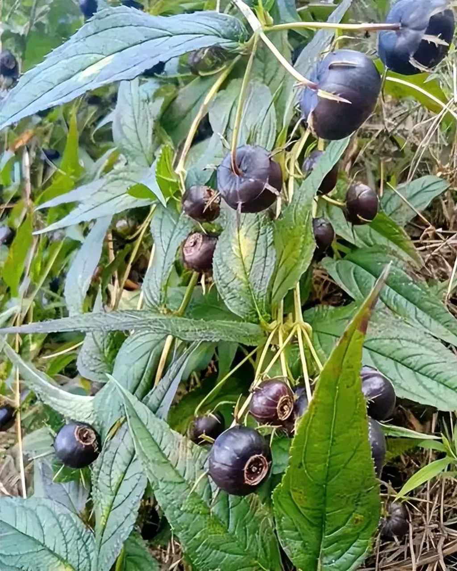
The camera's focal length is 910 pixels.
Input: How far should the jaws open to grab the round black fruit at (344, 85)? [cm]
Output: 1.9 cm
